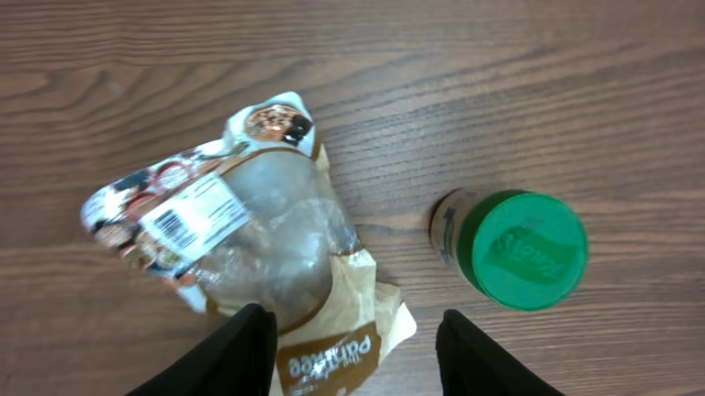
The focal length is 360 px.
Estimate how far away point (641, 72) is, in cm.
27.5
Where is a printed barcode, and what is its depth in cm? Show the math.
Location: (170, 223)
Opposite edges: (162, 214), (189, 245)
Size in pixels = sqrt((189 - 162)^2 + (245 - 214)^2) = 41 px
Real size: about 2.4 cm
Depth = focal length * real size / size in pixels = 360 * 2.4 / 41 = 21.1 cm
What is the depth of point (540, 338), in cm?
28.6
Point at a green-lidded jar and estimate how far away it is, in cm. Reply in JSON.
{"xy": [508, 235], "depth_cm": 19.1}
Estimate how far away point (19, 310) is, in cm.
26.0
